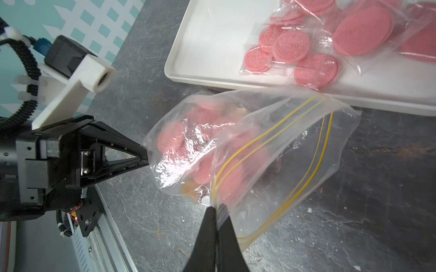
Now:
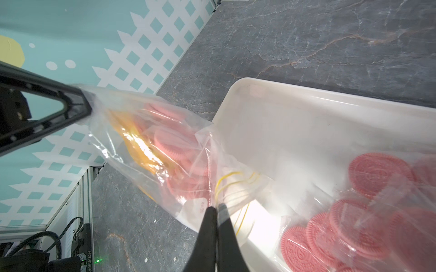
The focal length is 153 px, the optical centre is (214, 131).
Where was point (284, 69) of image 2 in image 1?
out of view
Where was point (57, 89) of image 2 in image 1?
moved
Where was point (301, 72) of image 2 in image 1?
out of view
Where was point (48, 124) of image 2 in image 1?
moved
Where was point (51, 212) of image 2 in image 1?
hidden
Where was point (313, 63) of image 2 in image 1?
out of view
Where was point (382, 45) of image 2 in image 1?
out of view
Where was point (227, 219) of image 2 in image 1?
on the gripper
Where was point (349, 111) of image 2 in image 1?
out of view
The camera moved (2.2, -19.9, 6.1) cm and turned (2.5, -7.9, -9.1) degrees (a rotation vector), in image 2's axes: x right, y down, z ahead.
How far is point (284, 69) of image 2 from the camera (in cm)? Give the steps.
In image 1: out of view, so can't triangulate
Depth by eye ≈ 27.1 cm
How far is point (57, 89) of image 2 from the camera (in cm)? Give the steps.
In image 1: it moved, so can't triangulate
Depth by eye ≈ 10.6 cm
